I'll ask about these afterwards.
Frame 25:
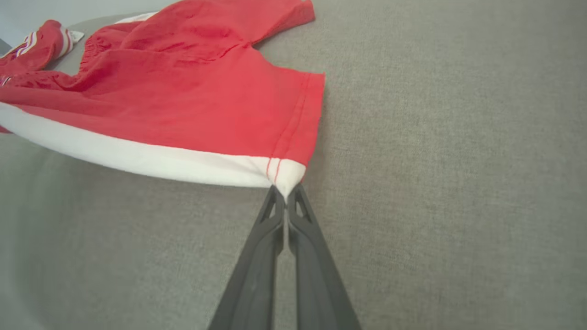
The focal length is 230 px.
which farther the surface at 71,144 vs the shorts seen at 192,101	shorts seen at 192,101
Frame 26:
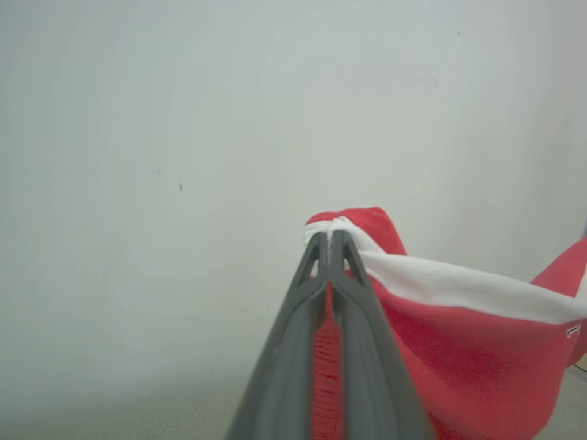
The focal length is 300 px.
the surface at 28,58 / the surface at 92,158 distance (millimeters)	122
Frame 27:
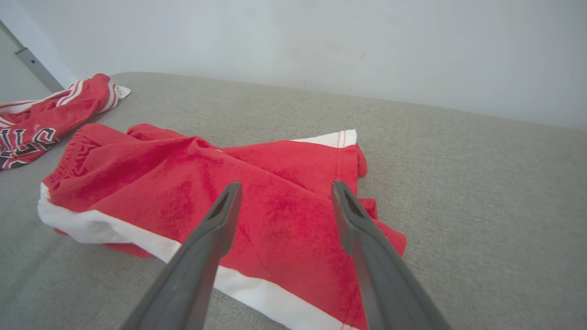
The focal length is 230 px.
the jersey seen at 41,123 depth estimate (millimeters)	320
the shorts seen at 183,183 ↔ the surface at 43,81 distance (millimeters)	1167
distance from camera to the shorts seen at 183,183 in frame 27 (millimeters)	186
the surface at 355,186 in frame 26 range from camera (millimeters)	526
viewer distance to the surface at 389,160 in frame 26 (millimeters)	531
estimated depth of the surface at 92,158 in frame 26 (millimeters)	414
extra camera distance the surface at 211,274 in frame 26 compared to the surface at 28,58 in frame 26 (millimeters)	158
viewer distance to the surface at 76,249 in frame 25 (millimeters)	206
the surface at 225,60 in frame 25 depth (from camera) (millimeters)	252
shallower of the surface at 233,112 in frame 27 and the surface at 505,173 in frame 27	surface at 505,173 in frame 27
